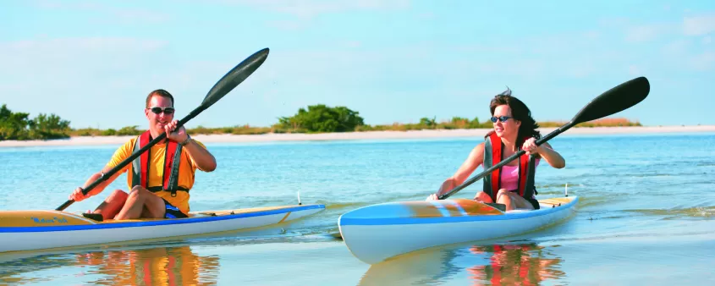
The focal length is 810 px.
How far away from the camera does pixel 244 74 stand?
6922mm

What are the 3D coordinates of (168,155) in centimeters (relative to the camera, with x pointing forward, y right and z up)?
(598, -139, -9)

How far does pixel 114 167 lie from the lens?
6.12 meters

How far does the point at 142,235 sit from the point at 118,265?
887 mm

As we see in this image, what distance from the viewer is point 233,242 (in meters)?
6.38

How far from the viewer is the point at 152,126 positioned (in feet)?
19.6

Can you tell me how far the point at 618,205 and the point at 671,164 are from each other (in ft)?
20.9

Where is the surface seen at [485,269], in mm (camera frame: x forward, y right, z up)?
(4785, 755, -748)

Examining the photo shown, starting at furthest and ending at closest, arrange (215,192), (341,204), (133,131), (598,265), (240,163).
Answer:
(133,131) > (240,163) > (215,192) > (341,204) > (598,265)

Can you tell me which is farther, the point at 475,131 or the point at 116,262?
the point at 475,131

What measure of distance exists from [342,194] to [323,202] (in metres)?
0.80

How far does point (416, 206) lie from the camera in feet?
17.2

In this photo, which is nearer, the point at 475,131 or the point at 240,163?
the point at 240,163

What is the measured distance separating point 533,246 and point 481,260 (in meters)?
0.75

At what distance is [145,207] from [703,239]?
4.16m

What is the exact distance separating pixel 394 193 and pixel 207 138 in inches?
905

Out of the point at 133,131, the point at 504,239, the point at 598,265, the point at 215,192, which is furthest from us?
the point at 133,131

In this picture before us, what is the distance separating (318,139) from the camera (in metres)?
34.6

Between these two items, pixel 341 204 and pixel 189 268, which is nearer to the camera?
pixel 189 268

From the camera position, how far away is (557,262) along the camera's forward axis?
16.4 feet

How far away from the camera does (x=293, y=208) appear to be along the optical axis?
305 inches

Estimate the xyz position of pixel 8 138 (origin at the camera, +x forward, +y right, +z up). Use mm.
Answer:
(31438, -13541, 181)

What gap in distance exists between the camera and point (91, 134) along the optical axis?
33.8m
